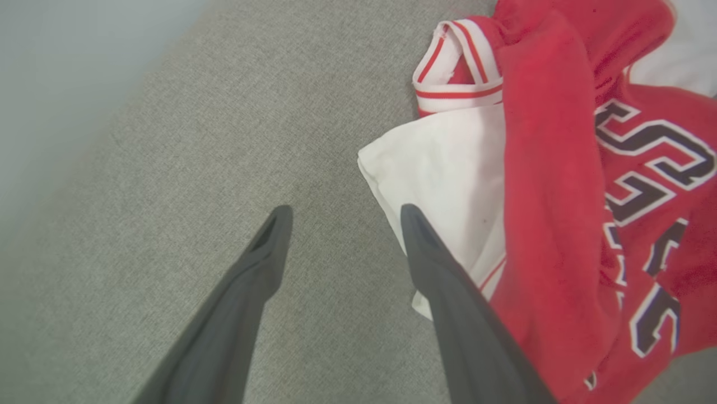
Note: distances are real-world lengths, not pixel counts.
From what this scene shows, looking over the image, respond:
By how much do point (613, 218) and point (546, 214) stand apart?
0.062m

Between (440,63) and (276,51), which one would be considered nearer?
(440,63)

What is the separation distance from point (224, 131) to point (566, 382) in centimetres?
23.0

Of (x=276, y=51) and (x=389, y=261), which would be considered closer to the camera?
(x=389, y=261)

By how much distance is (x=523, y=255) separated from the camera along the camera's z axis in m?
0.111

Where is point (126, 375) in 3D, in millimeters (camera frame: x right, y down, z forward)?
(-152, 120, 174)

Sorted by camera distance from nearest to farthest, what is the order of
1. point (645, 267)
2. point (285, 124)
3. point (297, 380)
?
point (645, 267), point (297, 380), point (285, 124)

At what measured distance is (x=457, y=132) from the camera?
153 millimetres

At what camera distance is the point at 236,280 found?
0.070 metres

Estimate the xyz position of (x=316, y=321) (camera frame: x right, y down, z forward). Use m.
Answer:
(-0.024, 0.078, 0.168)

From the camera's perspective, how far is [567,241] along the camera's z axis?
10.4cm

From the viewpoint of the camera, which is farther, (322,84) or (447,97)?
(322,84)

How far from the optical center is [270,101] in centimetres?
19.7

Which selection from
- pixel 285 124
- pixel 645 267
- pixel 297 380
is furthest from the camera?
pixel 285 124

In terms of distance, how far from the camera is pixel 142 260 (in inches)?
7.33

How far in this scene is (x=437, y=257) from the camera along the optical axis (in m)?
0.077

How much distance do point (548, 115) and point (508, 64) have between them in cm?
3.3

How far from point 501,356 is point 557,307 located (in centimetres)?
6.7

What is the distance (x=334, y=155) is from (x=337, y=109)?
0.033 metres

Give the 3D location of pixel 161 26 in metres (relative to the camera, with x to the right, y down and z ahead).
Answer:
(-0.236, -0.203, 0.323)

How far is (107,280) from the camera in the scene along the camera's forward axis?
0.614 ft

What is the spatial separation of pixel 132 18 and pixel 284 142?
0.908 feet

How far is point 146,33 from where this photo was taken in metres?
0.315
